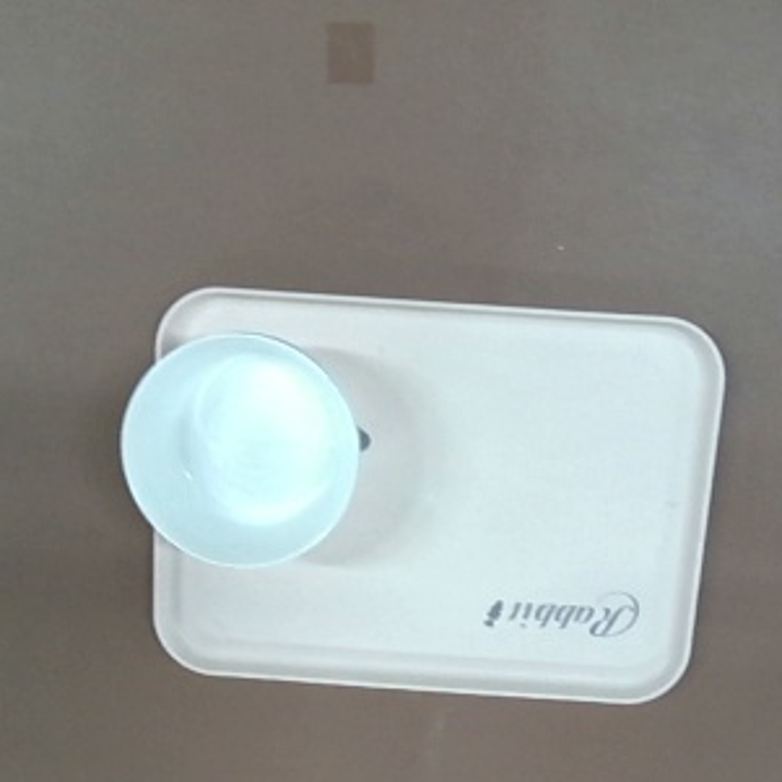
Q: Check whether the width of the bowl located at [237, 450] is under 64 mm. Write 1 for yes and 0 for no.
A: 0
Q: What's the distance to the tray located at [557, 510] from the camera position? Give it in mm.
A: roughly 566 mm
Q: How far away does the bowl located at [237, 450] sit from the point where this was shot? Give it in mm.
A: roughly 548 mm
